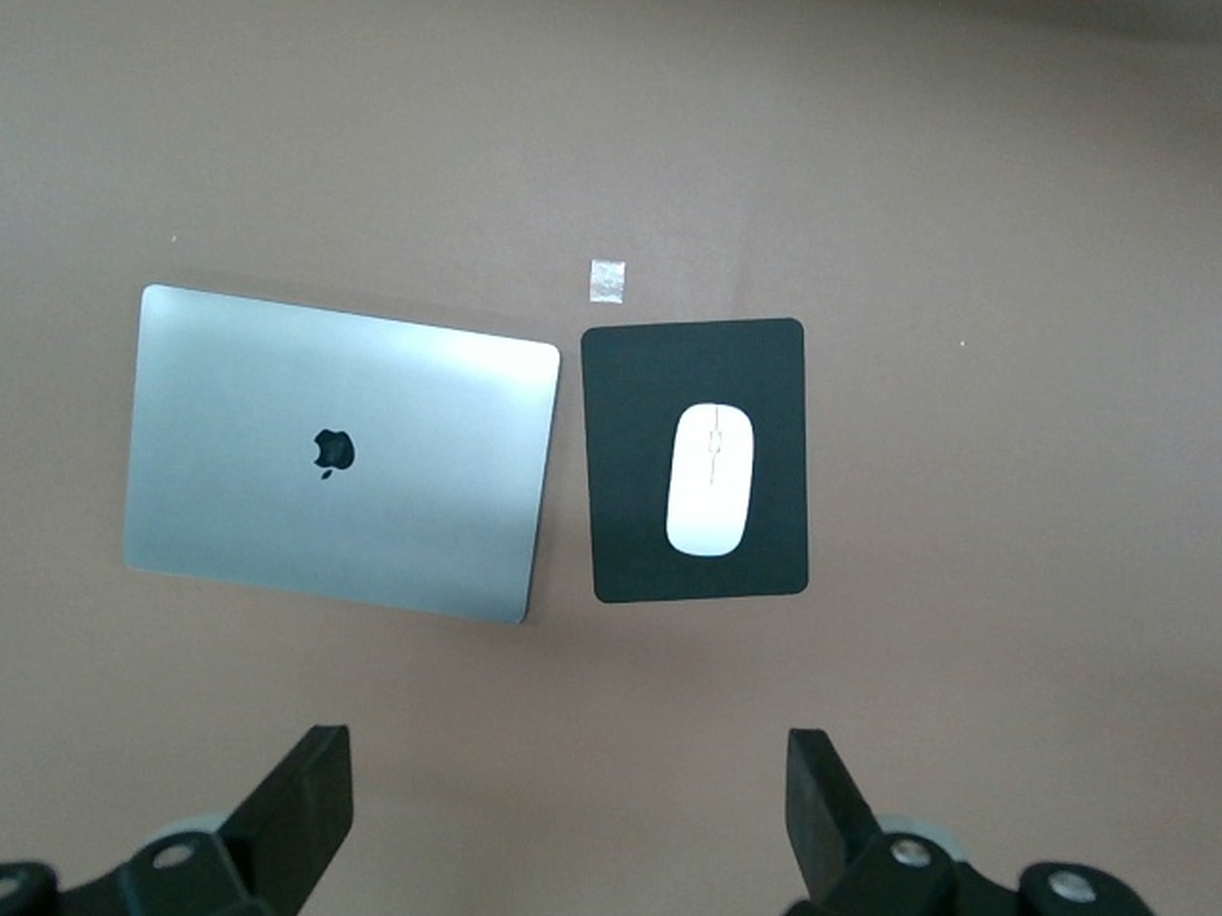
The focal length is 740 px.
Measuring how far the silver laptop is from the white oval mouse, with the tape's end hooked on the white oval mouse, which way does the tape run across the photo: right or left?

left

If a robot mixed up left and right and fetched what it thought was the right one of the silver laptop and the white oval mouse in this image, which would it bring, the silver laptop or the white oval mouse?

the silver laptop

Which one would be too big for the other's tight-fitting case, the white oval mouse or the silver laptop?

the silver laptop

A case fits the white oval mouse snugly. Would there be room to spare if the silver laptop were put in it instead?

no

